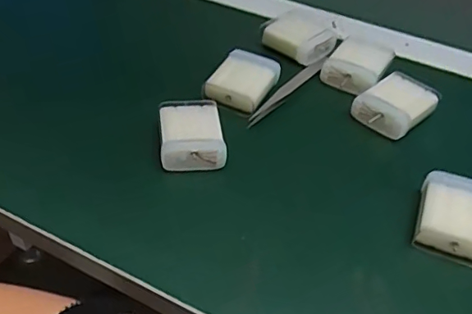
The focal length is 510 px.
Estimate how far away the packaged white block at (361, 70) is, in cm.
40.2
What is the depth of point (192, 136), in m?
0.335
